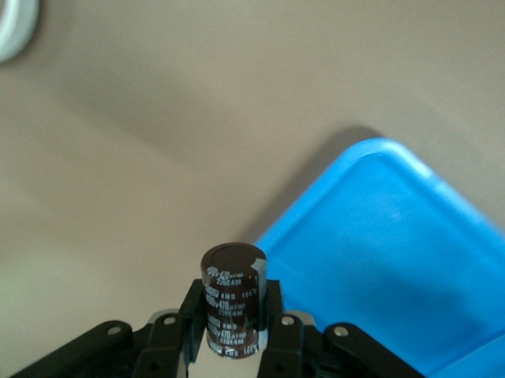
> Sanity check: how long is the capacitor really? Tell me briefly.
The physical length of the capacitor comes to roughly 52 millimetres.
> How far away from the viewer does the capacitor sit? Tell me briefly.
The distance between the lens and the capacitor is 129 millimetres.
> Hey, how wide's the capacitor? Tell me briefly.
From the image, the width of the capacitor is estimated at 26 millimetres.
